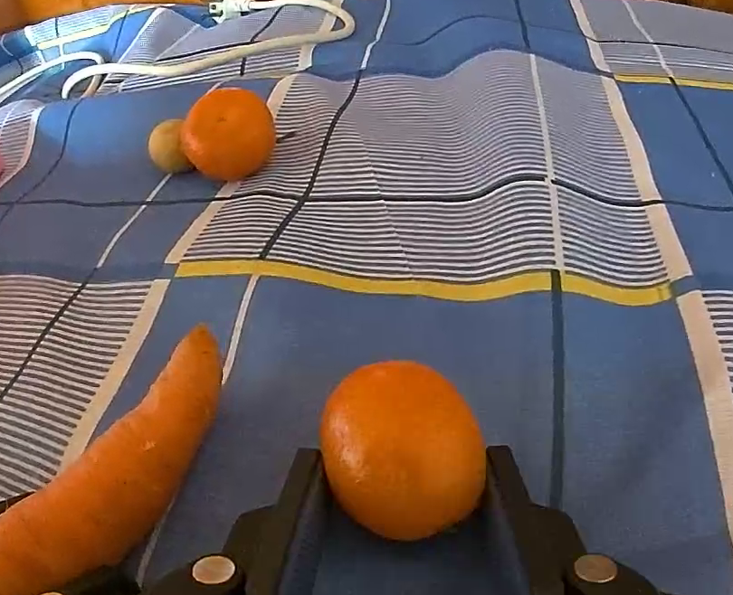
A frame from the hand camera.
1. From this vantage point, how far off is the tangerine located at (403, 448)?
10.0cm.
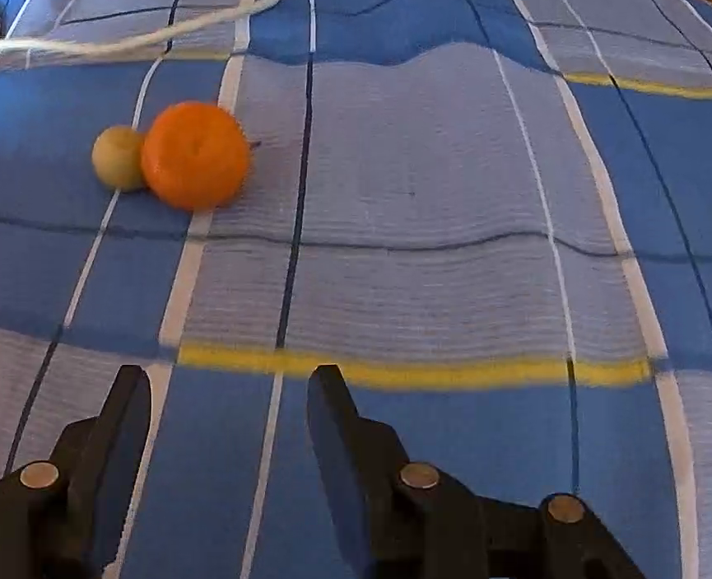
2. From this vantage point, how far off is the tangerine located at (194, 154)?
16.2cm.
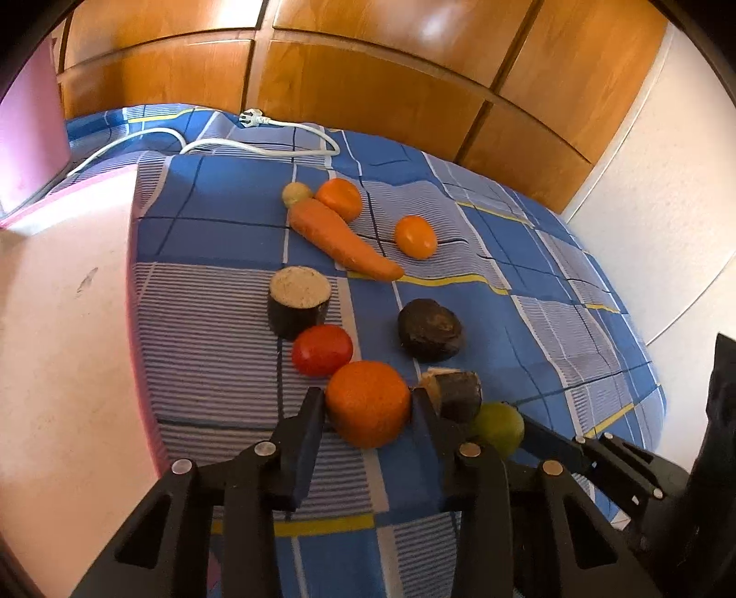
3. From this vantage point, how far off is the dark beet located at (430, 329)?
16.1cm.
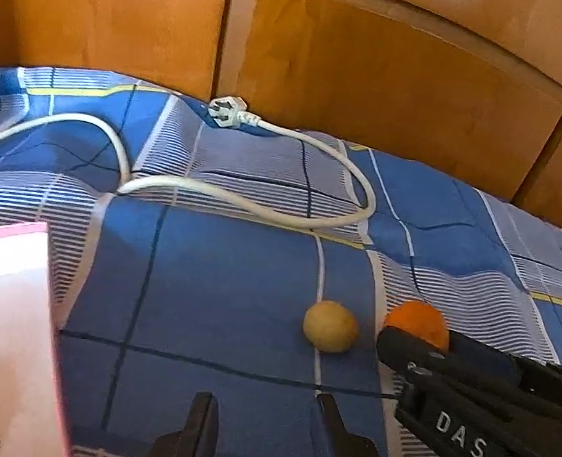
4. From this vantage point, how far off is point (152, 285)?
19.0cm.
